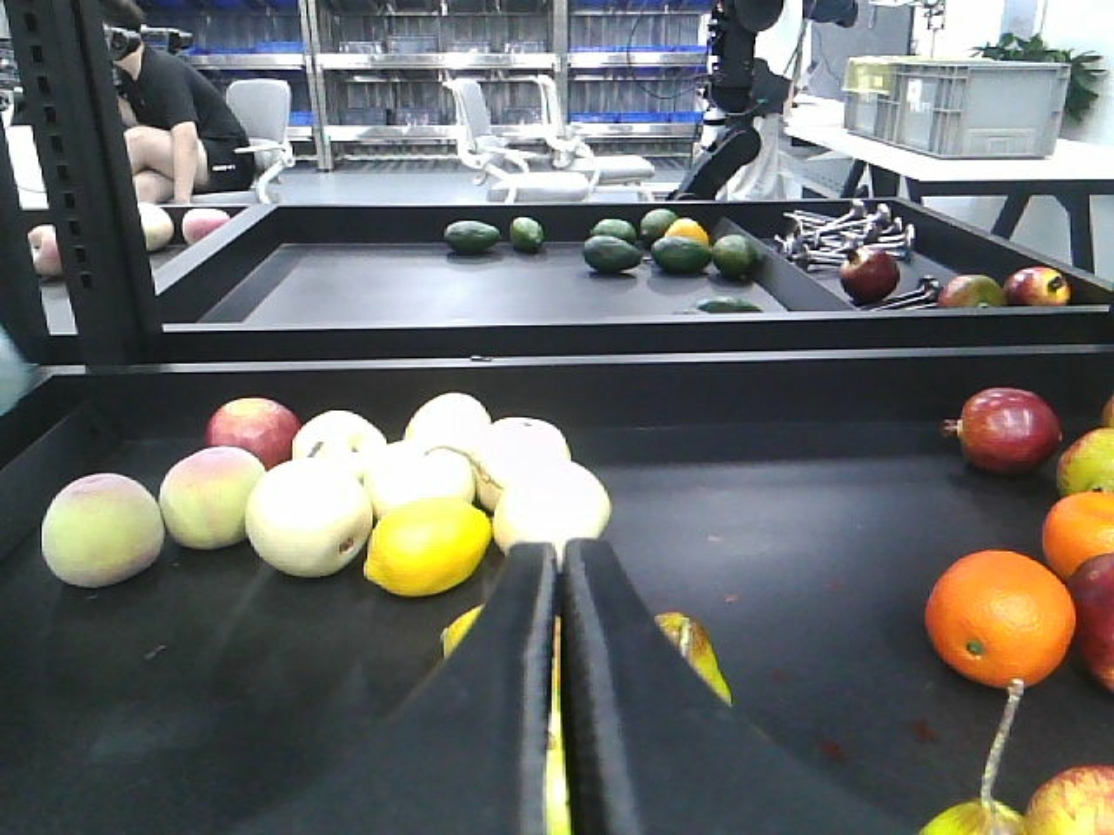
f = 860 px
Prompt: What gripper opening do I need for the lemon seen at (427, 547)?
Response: 8.0 cm

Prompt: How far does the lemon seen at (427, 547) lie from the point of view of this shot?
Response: 57.7 cm

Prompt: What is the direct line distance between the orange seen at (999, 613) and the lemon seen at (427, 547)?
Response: 34.7 cm

